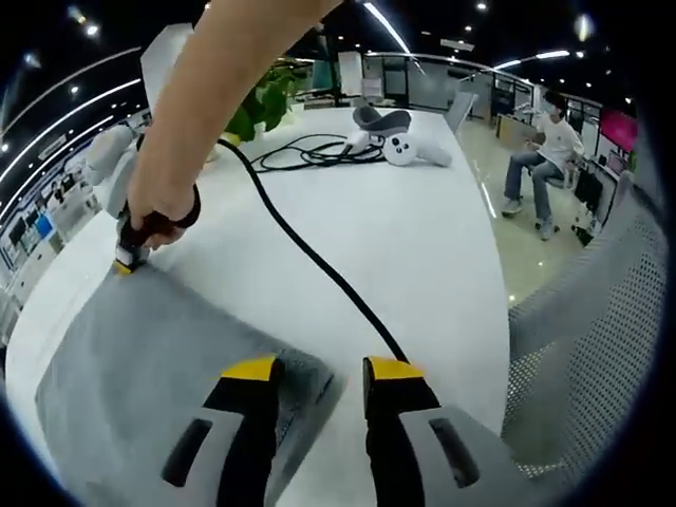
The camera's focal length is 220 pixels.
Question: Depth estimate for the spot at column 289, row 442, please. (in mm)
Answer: About 96mm.

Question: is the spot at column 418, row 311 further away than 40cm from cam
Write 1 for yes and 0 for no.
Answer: 0

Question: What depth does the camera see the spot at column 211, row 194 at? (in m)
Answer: Approximately 0.368m.

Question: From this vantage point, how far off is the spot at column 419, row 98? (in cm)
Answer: About 482.1cm from the camera.

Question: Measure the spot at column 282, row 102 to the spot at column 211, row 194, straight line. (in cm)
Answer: Somewhere around 27.4cm.

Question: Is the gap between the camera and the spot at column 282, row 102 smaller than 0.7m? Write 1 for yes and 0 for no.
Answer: 1

